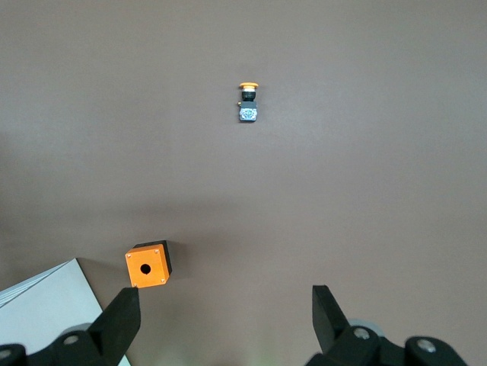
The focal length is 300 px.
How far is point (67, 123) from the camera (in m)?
0.63
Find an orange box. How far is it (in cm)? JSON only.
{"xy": [148, 259], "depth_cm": 60.6}
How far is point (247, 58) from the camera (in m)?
0.62
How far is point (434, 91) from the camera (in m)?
0.64
